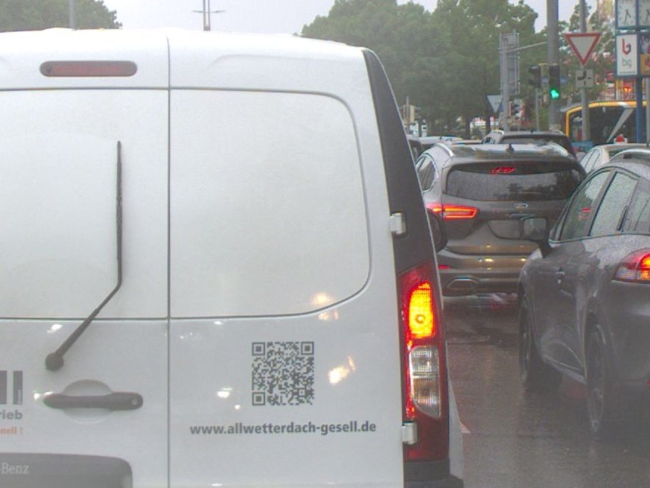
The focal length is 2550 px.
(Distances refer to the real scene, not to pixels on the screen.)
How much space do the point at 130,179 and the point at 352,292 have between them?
0.59 meters

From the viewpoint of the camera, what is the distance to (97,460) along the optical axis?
6009 mm

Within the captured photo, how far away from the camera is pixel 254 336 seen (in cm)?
602

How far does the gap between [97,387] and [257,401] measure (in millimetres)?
383

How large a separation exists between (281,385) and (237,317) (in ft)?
0.62

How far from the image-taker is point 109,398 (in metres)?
6.00

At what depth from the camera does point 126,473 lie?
19.7ft

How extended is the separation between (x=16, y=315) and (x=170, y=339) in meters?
0.37

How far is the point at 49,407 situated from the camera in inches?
235

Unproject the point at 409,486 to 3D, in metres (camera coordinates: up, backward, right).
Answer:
(-0.57, -6.06, 0.20)

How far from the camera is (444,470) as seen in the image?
242 inches

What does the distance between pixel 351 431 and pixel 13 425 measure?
2.63 ft

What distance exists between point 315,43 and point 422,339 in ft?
2.45

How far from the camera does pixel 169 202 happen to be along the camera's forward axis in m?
6.02

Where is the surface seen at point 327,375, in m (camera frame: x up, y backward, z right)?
(-0.31, -6.03, 0.01)

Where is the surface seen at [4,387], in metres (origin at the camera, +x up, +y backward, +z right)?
(-0.34, -6.02, -0.76)

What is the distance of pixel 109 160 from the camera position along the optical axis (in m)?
6.02

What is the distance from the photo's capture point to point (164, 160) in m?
6.02
